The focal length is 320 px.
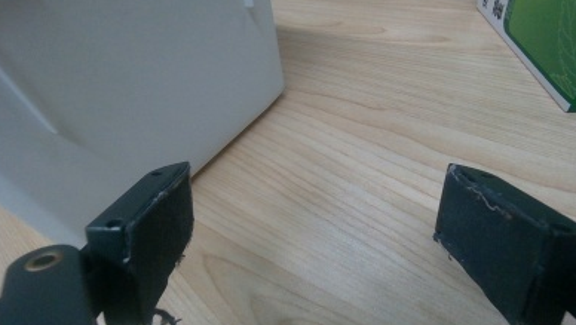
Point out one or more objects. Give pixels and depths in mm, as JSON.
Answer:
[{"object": "box wall", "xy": [118, 71], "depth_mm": 123}]

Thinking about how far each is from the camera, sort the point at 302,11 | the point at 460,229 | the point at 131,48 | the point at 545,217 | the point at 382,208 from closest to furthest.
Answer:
the point at 545,217 < the point at 460,229 < the point at 131,48 < the point at 382,208 < the point at 302,11

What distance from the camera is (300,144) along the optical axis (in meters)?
0.186

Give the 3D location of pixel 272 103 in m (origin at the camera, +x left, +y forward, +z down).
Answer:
(0.011, 0.219, -0.040)

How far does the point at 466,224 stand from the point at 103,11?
13.3cm

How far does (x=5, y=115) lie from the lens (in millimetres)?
99

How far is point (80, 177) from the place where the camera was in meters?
0.124

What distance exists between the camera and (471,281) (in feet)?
0.390

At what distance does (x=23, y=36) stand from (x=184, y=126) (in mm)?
71

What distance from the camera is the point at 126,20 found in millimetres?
119

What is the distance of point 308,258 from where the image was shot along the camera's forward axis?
5.35 inches

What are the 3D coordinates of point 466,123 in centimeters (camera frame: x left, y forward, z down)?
(-9.6, 17.5, -2.1)

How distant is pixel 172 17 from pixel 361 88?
0.126 metres

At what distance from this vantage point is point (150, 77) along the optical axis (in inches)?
5.30

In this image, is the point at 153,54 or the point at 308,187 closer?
the point at 153,54

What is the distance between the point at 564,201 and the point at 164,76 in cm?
17.7

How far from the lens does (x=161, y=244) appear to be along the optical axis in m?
0.075

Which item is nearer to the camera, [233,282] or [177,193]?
[177,193]
